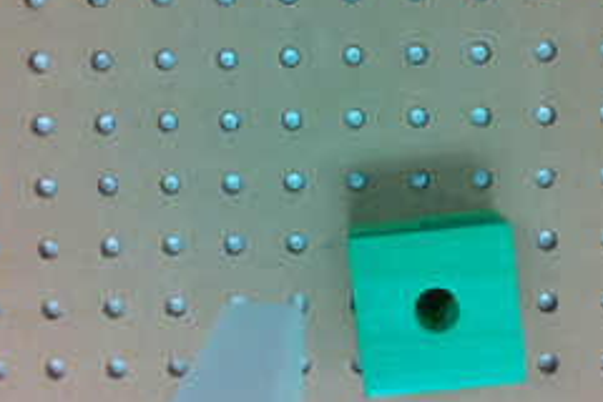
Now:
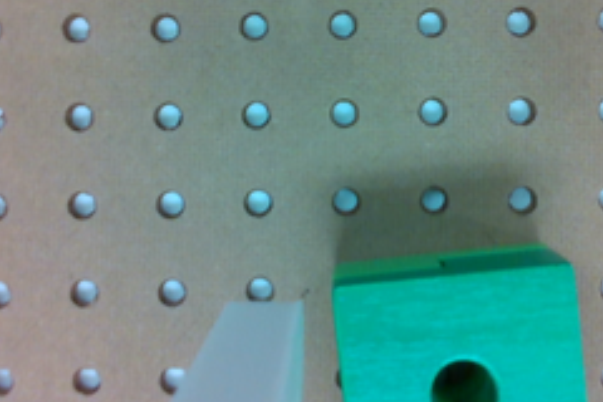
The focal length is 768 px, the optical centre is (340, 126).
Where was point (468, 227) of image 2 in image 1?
[443, 198]
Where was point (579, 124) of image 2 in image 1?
[521, 125]
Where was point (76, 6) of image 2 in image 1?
[164, 43]
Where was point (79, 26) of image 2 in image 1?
[166, 58]
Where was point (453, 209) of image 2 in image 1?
[432, 186]
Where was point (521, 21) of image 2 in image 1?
[480, 52]
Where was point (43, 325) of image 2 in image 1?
[144, 268]
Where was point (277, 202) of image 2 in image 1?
[307, 181]
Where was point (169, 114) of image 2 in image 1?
[230, 119]
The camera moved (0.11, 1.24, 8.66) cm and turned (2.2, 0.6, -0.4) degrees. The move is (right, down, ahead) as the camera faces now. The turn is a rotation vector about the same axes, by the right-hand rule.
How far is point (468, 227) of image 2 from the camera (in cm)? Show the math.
Match in image 1: (443, 198)
Lens distortion: small
With the camera's turn undone = (443, 198) rotated by (-2.2, -0.6, 0.4) degrees = (435, 228)
Shift in x = 435 - 468 = -33 px
Pixels from centre = 435 - 340 = 95 px
Depth = (focal length * move right - pixels from centre * move ahead) / shift = (768 * 0.11 - 95 * 8.66) / (-33) = (84.48 - 822.7) / (-33) = -738.22 / (-33) = 22.4 cm
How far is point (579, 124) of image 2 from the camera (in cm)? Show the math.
Match in image 1: (521, 125)
Lens distortion: small
With the camera's turn undone = (521, 125) rotated by (-2.2, -0.6, 0.4) degrees = (513, 156)
Shift in x = 513 - 579 = -66 px
Pixels from centre = 513 - 340 = 173 px
Depth = (focal length * move right - pixels from centre * move ahead) / shift = (768 * 0.11 - 173 * 8.66) / (-66) = (84.48 - 1498.18) / (-66) = -1413.7 / (-66) = 21.4 cm
